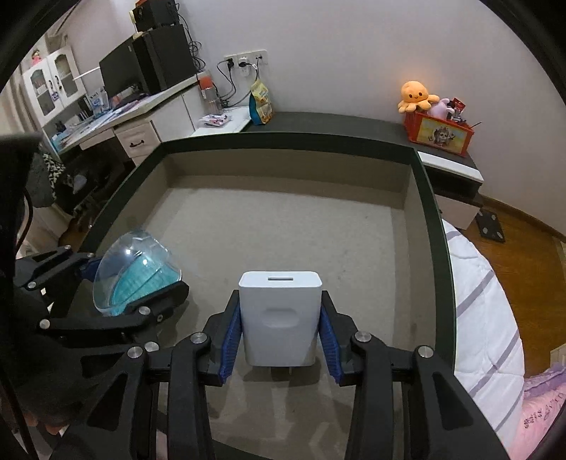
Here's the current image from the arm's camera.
Measured in 3D, the distance from the spot at pixel (367, 219) to the spot at pixel (396, 219) is 28mm.
The camera sees the spot at pixel (153, 139) at a depth of 781mm.
The vector from the spot at pixel (444, 328) to the spot at pixel (153, 139) has a length of 1074mm.
From where the picture was taken, the spot at pixel (286, 174) is about 206mm away.
